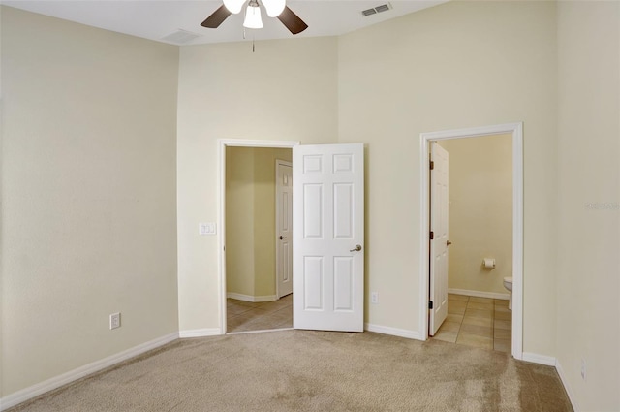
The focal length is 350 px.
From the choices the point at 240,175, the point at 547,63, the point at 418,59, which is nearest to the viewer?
the point at 547,63

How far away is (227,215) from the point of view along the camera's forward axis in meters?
5.23

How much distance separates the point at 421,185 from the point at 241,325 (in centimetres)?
256

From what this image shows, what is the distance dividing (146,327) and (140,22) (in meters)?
2.84

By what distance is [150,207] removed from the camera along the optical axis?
11.3 ft

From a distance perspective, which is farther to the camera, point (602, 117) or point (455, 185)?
point (455, 185)

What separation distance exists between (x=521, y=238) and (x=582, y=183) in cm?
90

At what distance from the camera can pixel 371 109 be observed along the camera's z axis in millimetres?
3779

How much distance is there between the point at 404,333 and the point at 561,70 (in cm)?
275

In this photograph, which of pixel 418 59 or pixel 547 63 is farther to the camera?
pixel 418 59

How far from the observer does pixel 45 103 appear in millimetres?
2715

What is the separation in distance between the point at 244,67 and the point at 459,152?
11.7 feet

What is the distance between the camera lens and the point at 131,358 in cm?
321

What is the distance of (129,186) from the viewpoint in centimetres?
328

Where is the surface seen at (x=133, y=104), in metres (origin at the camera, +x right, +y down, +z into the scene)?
(-1.69, -0.97, 3.31)

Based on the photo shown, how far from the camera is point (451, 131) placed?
3332 millimetres

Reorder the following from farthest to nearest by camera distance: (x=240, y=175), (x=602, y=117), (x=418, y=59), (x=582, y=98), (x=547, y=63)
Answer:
(x=240, y=175)
(x=418, y=59)
(x=547, y=63)
(x=582, y=98)
(x=602, y=117)

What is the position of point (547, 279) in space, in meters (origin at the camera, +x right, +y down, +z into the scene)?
(2.03, 0.63, 2.96)

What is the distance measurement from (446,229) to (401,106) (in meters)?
1.54

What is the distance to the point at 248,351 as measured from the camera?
3.30 meters

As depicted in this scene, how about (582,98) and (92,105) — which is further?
(92,105)

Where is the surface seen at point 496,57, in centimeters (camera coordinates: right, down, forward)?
(169, -134, 313)

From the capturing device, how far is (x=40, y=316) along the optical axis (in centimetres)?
267
